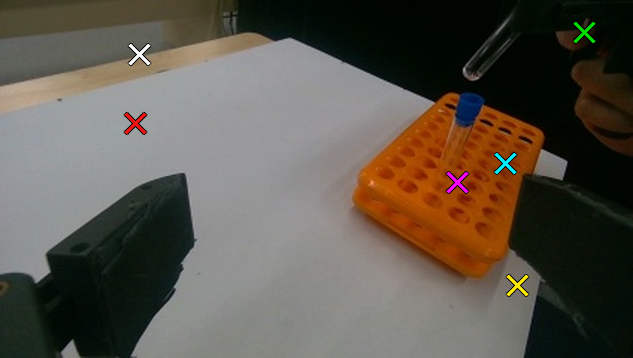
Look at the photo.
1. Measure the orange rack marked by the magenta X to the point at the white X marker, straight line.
approximately 82.8 inches
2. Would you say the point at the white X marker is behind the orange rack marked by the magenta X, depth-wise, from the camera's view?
yes
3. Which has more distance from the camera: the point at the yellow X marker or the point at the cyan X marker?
the point at the cyan X marker
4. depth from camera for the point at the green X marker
approximately 8.3 inches
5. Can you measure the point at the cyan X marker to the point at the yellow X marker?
approximately 4.7 inches
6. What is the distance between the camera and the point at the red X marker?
approximately 13.9 inches
